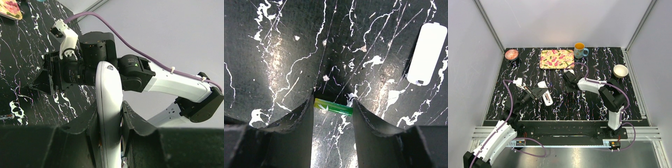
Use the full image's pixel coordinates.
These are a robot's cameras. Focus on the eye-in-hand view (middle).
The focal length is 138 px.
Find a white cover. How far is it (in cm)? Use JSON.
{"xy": [427, 52], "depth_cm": 13.9}
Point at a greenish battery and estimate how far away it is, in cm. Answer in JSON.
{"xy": [333, 107], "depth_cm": 15.0}
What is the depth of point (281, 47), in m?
0.133
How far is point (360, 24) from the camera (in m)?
0.131
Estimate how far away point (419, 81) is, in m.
0.145
